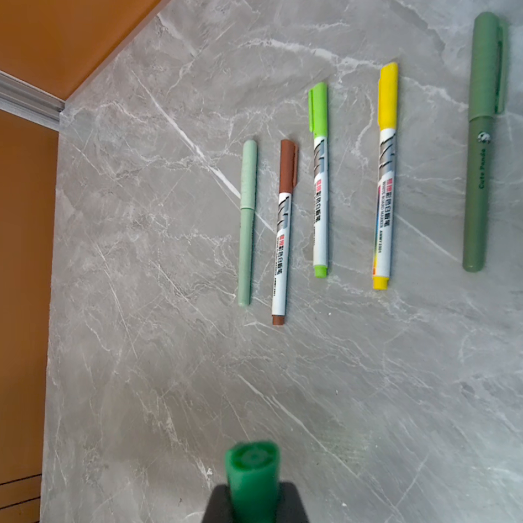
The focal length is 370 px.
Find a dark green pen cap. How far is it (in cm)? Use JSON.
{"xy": [491, 28], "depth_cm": 21.2}
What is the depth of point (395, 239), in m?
0.248
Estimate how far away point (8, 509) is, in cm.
61.0
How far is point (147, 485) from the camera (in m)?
0.405
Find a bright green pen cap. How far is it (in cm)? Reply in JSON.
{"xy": [318, 95], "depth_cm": 28.9}
